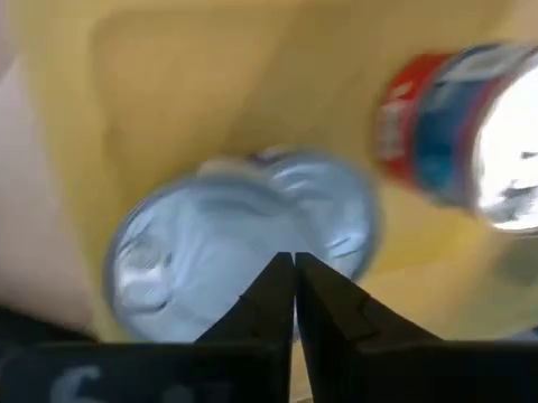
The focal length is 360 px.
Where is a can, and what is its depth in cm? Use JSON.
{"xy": [499, 128], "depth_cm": 14.6}
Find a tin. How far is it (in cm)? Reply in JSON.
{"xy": [326, 186], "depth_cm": 17.2}
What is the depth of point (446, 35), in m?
0.204
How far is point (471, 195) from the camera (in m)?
0.154
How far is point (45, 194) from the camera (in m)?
0.171
